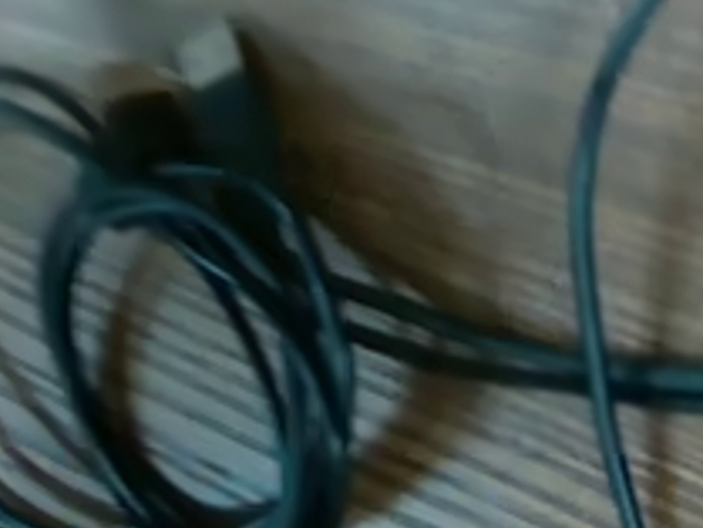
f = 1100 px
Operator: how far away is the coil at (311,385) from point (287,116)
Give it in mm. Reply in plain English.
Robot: Straight line: 52 mm.
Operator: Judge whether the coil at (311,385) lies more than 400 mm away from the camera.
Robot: no
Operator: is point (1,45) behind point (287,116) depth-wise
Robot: yes
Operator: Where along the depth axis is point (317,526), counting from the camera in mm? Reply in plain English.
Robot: Around 208 mm.
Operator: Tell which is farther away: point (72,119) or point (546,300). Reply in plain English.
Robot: Point (72,119) sits farther back.
